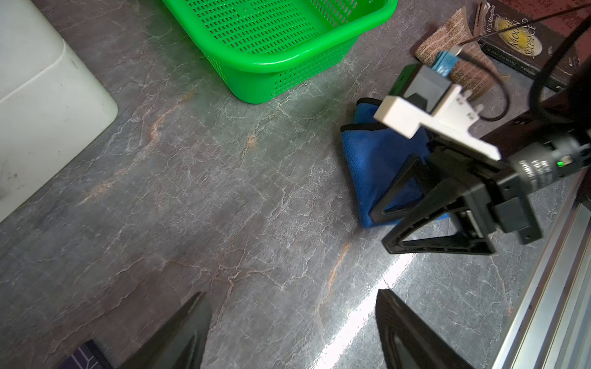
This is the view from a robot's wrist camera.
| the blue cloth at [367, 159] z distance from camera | 25.2 cm |
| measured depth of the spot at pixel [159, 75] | 27.0 cm |
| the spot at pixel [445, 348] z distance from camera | 6.1 cm |
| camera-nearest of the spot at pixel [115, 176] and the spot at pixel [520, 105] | The spot at pixel [115, 176] |
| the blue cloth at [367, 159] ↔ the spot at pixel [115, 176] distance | 28.2 cm |
